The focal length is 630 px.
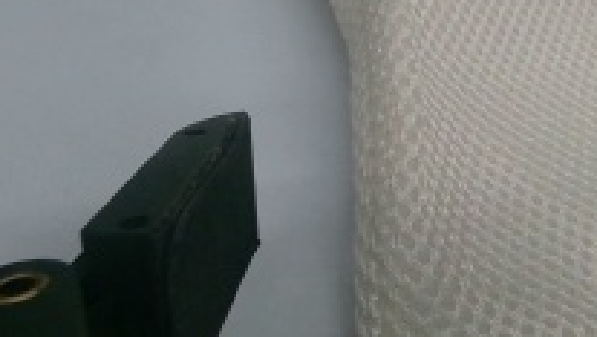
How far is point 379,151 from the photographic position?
0.491ft

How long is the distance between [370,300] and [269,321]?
1.03 inches

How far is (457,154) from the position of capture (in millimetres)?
164

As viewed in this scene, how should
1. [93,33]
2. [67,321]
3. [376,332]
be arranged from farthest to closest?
[93,33]
[376,332]
[67,321]

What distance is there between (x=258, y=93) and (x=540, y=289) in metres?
0.091

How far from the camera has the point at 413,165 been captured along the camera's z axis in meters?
0.150

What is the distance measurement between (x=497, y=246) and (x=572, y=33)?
85 millimetres

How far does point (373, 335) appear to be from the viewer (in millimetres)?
133

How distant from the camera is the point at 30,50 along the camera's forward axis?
0.181m

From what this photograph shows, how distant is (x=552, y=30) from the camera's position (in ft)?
0.623

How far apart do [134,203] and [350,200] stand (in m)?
0.094

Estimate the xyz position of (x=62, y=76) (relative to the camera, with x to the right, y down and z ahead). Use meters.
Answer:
(-0.062, -0.025, 0.178)

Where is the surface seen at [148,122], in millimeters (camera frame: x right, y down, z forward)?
(-39, -13, 172)

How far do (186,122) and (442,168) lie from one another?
69 millimetres

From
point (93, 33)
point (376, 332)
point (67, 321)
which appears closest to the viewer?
point (67, 321)

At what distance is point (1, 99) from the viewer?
17.3 centimetres

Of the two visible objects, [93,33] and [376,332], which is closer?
[376,332]

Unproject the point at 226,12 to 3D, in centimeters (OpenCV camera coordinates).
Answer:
(-2.1, -4.7, 19.2)

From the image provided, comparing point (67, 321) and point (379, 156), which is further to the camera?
point (379, 156)

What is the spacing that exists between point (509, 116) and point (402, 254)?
0.194 ft

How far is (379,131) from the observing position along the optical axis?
15.2cm

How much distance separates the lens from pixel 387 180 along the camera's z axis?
0.146m
